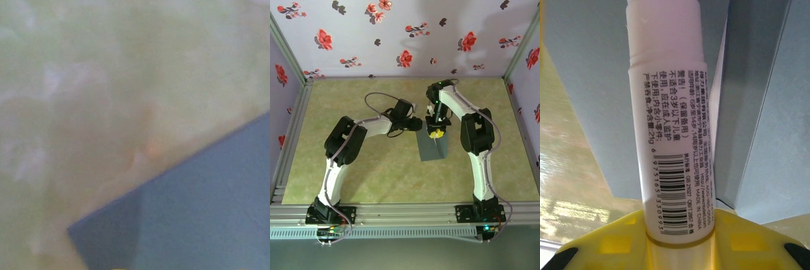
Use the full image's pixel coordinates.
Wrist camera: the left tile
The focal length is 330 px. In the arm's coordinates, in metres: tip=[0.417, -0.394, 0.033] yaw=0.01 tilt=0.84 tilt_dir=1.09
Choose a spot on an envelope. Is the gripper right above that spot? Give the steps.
Envelope: pixel (234, 214)
Spot straight below the gripper: (162, 261)
Error right in the picture: about 0.029 m
Error up in the picture: about 0.017 m
Picture right, in the arm's axes = (cos(yaw), sin(yaw)) = (cos(0.01), sin(0.01)) = (1.000, 0.010)
Picture up, in the arm's axes = (-sin(yaw), cos(yaw)) = (-0.010, 1.000)
Move = error right * picture right + error up * picture up = 0.029 * (1.000, 0.010) + 0.017 * (-0.010, 1.000) = (0.029, 0.017) m
Goal = tip + move = (0.417, -0.394) + (0.029, 0.017) = (0.446, -0.377) m
Length of the move = sqrt(0.029^2 + 0.017^2) = 0.034 m
Lined up (within 0.02 m)? 0.034 >= 0.02, so no
